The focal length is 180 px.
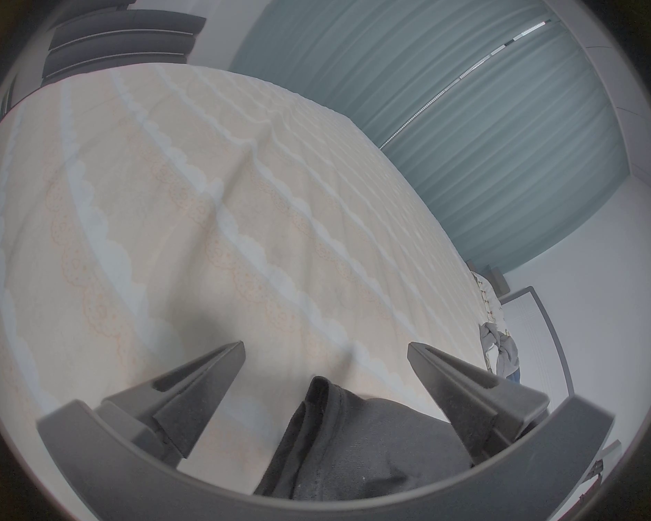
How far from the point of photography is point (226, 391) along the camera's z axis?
0.068 metres

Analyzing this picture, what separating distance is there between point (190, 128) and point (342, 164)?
0.269 metres

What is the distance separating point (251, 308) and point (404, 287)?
21.2 cm

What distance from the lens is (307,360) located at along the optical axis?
10.6 centimetres

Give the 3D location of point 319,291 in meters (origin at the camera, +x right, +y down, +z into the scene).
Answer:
(-0.005, 0.024, 0.141)

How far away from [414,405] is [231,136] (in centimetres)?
35.0

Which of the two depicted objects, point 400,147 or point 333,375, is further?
point 400,147

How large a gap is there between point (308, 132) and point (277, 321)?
36.1 cm

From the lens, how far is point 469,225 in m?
1.280

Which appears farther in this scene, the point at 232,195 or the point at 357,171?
the point at 357,171

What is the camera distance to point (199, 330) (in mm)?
76

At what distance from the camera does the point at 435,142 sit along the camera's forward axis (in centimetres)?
104.4

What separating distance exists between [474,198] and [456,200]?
156mm

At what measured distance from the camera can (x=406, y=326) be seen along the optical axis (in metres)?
0.199

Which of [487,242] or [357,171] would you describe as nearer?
[357,171]

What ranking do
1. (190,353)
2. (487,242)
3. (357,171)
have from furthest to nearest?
(487,242) > (357,171) > (190,353)

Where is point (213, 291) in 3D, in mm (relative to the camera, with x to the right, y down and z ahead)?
(-63, 17, 90)

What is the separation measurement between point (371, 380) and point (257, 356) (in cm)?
9.7

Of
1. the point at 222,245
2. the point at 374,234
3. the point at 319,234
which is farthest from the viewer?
the point at 374,234

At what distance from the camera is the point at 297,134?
274 millimetres

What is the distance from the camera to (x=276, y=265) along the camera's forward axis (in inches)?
4.96

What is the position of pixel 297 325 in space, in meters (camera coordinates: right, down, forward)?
(-0.018, 0.043, 0.115)

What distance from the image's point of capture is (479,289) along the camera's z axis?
3.657ft
